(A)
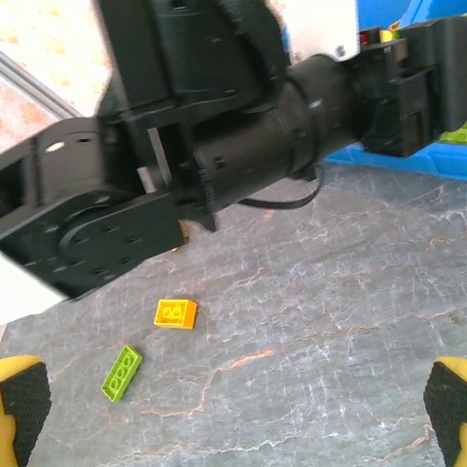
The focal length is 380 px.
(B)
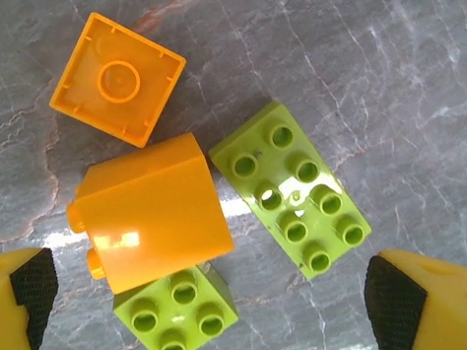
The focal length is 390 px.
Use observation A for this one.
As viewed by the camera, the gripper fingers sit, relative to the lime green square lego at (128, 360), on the right.
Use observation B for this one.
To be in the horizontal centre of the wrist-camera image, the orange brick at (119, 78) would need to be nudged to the right.
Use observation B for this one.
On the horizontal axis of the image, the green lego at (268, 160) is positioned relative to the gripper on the right.
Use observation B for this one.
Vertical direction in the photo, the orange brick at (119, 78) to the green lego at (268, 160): down.
